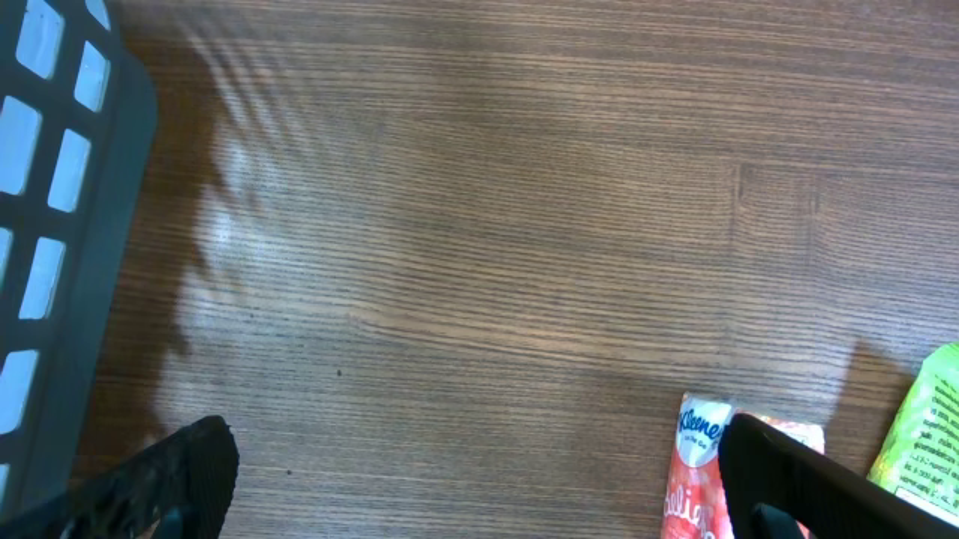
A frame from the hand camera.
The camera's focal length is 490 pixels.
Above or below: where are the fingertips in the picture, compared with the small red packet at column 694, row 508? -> Above
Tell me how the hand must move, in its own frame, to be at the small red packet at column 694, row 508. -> Right 7.7 cm; down 8.2 cm; forward 4.8 cm
